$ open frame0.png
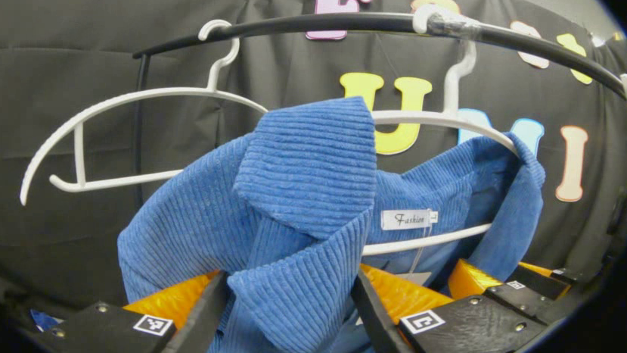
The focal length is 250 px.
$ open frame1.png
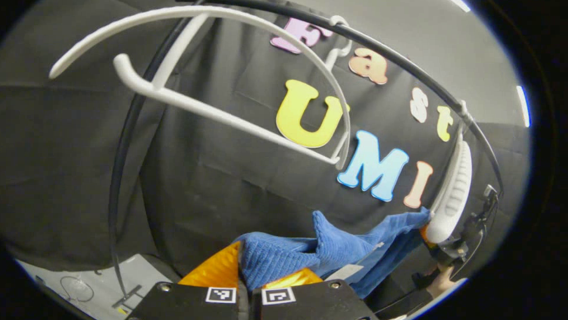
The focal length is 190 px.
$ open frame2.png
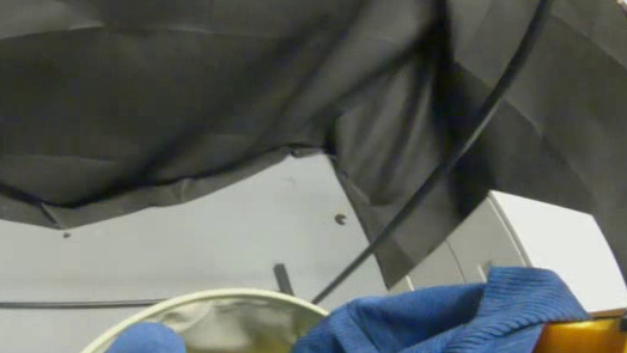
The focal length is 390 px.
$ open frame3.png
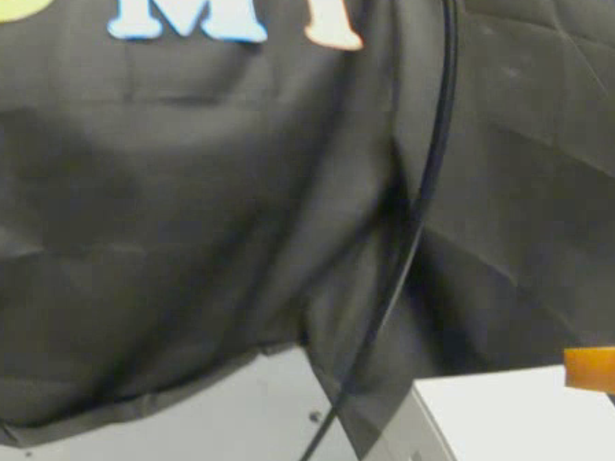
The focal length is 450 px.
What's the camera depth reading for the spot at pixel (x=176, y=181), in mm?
It's roughly 983 mm from the lens.
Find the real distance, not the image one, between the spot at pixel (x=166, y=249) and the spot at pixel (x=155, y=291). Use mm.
I'd say 128 mm.
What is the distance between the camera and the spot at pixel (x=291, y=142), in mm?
The spot at pixel (x=291, y=142) sits about 1131 mm away.
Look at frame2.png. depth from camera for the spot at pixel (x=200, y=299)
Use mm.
372 mm or so.
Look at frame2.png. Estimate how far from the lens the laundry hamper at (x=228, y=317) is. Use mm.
Approximately 426 mm.
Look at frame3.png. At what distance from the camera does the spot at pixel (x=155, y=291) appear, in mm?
Looks like 1027 mm.
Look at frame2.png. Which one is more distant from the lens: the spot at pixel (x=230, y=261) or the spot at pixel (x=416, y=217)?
The more distant is the spot at pixel (x=416, y=217).
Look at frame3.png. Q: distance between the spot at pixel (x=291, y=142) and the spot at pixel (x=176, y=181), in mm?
It's about 331 mm.
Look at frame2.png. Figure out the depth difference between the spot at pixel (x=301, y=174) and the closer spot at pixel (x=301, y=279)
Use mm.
Roughly 358 mm farther from the camera.
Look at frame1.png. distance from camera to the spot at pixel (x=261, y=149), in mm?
Roughly 814 mm from the viewpoint.
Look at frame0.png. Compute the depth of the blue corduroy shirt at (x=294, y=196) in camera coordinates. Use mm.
93 mm or so.
